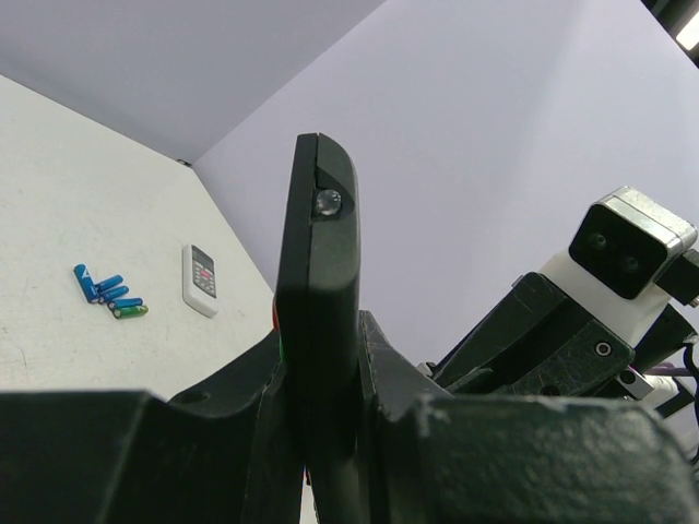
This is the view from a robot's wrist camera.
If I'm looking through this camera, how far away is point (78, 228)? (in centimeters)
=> 47.9
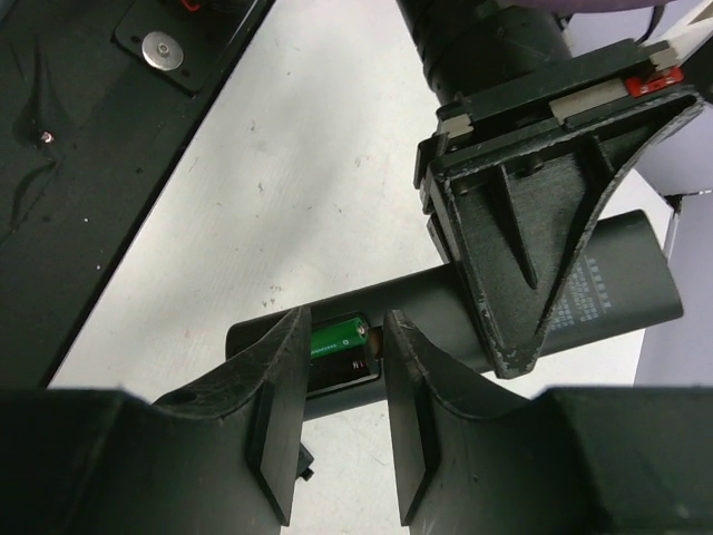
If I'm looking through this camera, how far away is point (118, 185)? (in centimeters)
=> 32.3
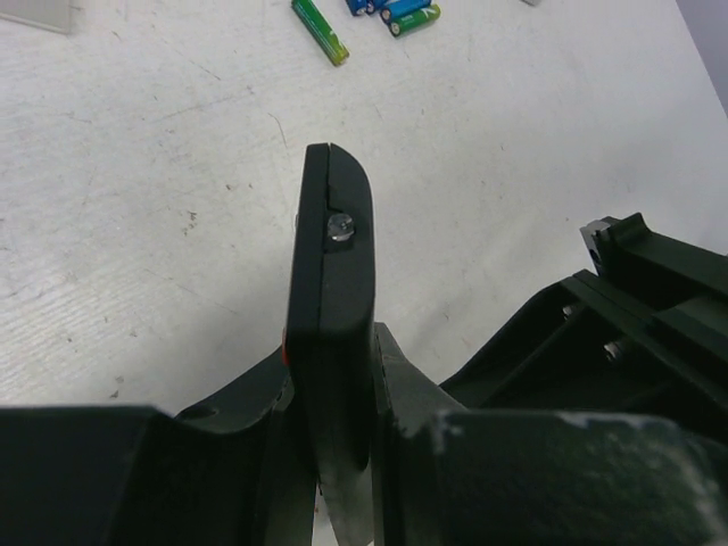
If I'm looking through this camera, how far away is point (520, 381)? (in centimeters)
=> 14.2
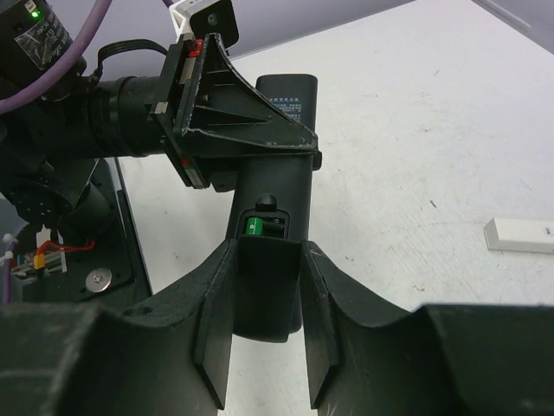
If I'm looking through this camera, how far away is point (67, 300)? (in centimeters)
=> 37.4
